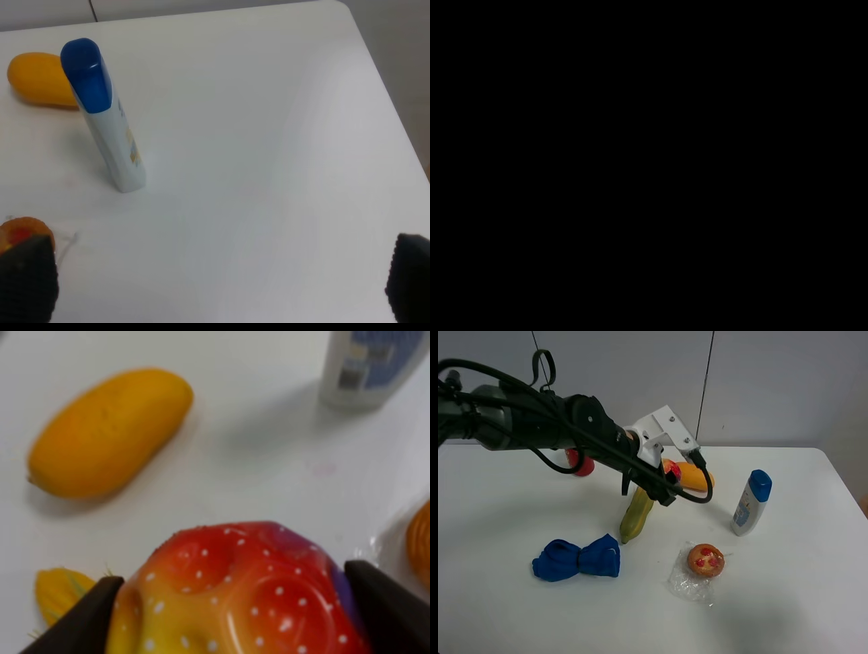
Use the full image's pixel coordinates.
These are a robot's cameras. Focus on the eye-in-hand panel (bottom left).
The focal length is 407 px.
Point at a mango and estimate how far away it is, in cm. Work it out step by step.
Location: (108, 432)
Edge pixels: (49, 491), (168, 372)
Size in the image = √((168 − 49)² + (491 − 372)²) = 168 px
True size ≈ 10.8 cm
Distance = focal length × true size ÷ size in the image = 407 × 10.8 ÷ 168 = 26.2 cm
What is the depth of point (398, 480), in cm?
26.2
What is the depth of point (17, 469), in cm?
31.3
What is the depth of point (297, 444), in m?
0.282
